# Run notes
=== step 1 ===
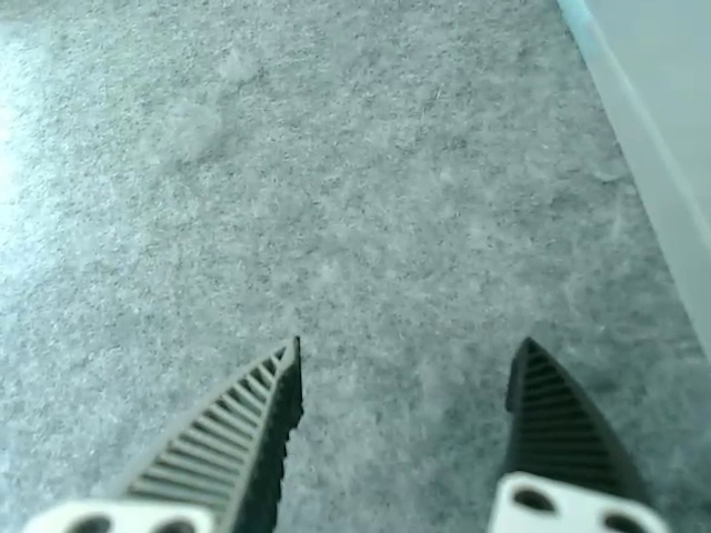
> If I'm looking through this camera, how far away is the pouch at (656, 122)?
Roughly 18 centimetres
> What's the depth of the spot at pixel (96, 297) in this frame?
Roughly 22 centimetres
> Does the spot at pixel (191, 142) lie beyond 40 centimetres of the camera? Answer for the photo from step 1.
No
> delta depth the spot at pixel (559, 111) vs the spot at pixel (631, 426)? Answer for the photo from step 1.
Roughly 5 centimetres
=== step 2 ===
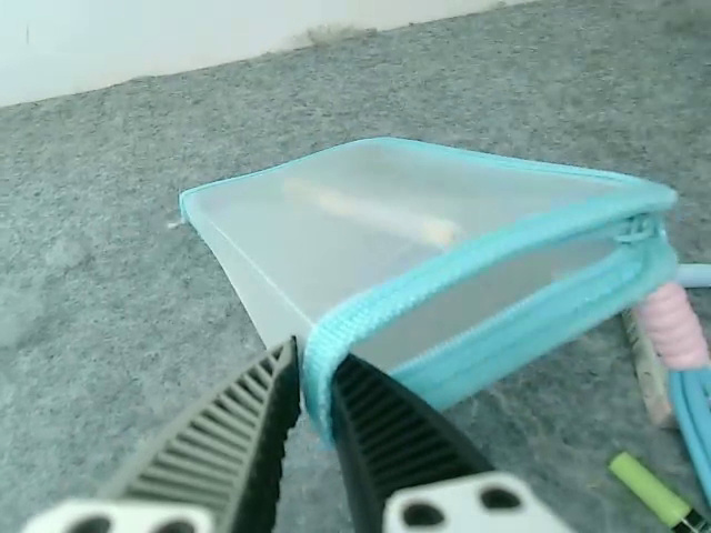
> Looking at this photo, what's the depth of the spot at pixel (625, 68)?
Roughly 35 centimetres
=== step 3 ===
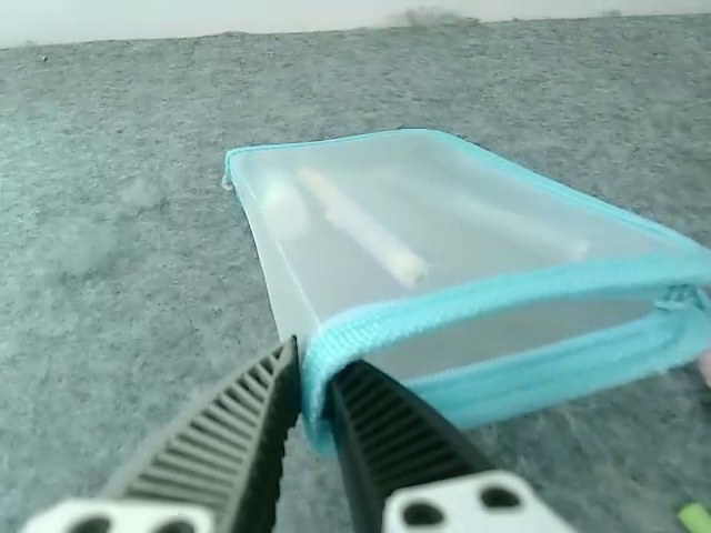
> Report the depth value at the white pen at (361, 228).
Roughly 23 centimetres
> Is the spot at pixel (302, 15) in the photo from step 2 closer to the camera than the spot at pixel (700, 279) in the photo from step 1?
No
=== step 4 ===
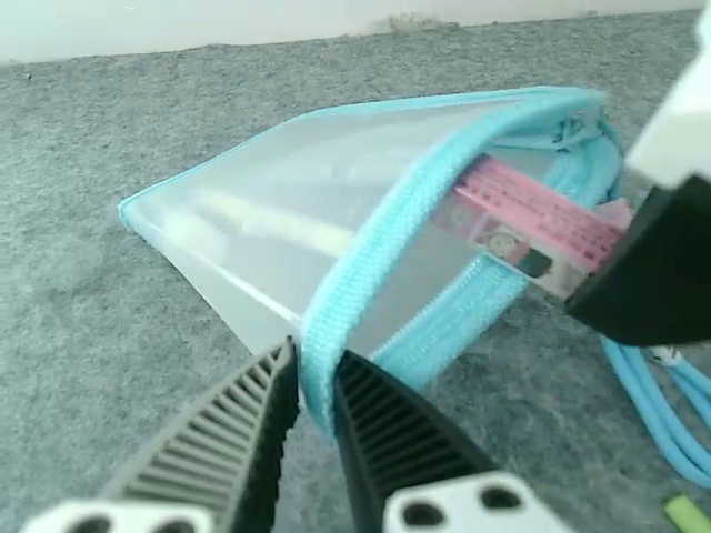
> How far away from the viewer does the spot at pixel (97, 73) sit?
Roughly 39 centimetres
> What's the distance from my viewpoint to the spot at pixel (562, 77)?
Roughly 35 centimetres
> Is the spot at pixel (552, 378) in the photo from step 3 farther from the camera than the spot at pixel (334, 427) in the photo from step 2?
Yes
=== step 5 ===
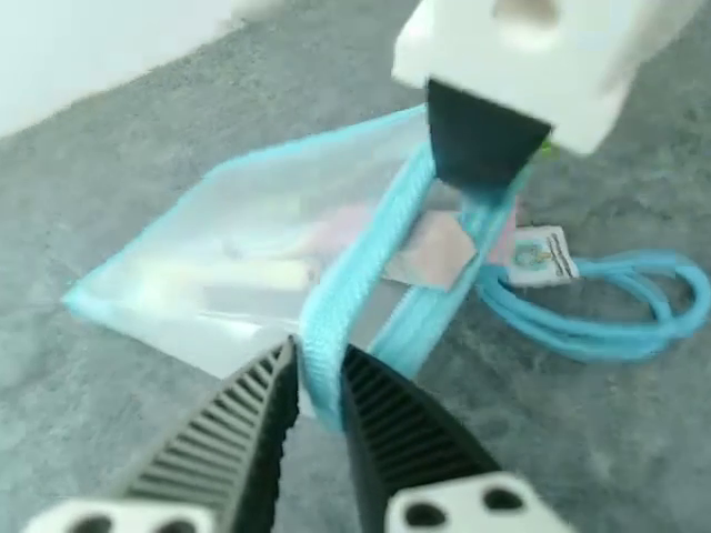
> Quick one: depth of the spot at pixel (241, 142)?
Roughly 33 centimetres
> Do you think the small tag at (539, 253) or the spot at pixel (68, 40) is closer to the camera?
The small tag at (539, 253)
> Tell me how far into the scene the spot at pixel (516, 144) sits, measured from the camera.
Roughly 10 centimetres
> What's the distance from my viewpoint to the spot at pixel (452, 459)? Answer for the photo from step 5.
Roughly 8 centimetres
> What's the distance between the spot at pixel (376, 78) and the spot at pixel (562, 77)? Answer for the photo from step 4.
Roughly 13 centimetres
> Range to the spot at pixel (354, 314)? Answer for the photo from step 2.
Roughly 11 centimetres
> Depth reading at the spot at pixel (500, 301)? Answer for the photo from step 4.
Roughly 13 centimetres
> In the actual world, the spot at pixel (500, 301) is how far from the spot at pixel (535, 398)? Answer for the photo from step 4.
Roughly 9 centimetres
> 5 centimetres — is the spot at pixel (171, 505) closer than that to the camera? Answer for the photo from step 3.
No
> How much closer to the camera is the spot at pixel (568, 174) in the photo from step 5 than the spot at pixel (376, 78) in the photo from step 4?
12 centimetres
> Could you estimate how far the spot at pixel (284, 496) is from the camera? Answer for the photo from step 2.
Roughly 19 centimetres
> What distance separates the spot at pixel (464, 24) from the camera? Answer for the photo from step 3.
Roughly 41 centimetres
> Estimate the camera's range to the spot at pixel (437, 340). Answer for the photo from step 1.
Roughly 17 centimetres
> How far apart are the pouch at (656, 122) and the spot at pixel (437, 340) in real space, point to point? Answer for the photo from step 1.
Roughly 11 centimetres
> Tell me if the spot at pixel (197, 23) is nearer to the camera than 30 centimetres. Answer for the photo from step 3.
No
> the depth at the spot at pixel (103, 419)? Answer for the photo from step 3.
Roughly 20 centimetres
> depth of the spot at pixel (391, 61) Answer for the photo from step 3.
Roughly 37 centimetres
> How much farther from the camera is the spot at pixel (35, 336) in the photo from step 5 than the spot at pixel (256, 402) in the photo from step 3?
17 centimetres
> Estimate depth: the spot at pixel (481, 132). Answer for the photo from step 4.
Roughly 12 centimetres
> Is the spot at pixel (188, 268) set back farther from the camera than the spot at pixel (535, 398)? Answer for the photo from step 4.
Yes
